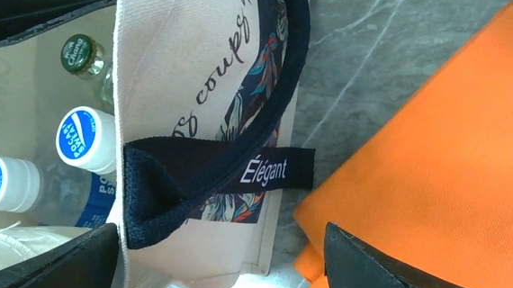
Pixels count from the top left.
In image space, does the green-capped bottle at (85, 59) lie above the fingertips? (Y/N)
Y.
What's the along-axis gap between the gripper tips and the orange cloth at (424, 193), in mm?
Looks like 82 mm.
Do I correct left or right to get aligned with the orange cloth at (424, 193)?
I'm going with right.
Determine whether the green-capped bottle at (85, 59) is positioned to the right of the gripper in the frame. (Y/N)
N
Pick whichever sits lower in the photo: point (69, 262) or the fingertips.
Point (69, 262) is lower in the photo.
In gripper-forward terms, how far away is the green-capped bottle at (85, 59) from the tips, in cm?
It's 13.2 cm.
